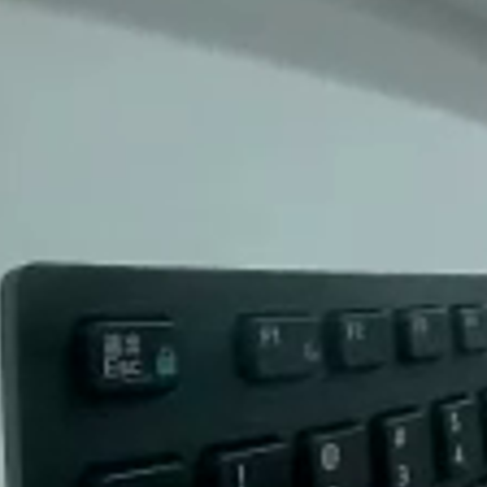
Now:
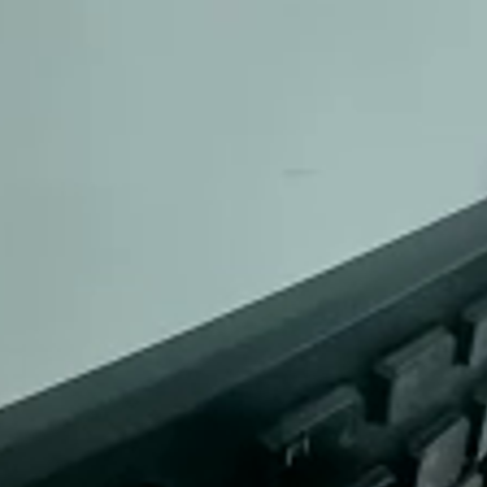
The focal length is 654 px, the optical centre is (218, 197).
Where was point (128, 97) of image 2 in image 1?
hidden
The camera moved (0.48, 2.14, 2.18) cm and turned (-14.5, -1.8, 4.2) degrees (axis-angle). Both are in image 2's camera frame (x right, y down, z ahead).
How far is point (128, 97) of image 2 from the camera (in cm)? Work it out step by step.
In image 1: hidden, so can't triangulate
Depth by eye ~ 46.7 cm
